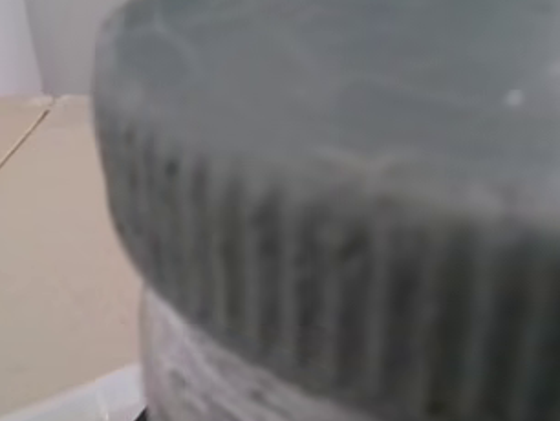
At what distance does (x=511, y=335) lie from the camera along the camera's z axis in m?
0.05

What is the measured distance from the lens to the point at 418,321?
0.05 m

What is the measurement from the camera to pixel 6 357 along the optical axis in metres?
0.37

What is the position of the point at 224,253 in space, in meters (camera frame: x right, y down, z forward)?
(-0.004, 0.003, 0.054)

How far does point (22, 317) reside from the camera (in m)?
0.41

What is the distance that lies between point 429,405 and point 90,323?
366 millimetres

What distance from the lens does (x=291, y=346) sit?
0.177 ft

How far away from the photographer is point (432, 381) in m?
0.05

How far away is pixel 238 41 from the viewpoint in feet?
0.23

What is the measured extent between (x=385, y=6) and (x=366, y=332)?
0.04 m

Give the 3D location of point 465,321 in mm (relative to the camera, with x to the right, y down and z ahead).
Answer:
(13, 7, 48)

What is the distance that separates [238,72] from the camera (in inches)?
2.48

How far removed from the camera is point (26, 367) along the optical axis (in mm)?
364

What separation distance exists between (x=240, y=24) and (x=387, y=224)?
32 mm

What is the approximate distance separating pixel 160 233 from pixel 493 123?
27mm

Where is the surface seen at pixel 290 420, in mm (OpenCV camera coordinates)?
(1, 17, 56)

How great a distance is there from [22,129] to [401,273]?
26.81 inches

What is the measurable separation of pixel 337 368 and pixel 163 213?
0.059 feet
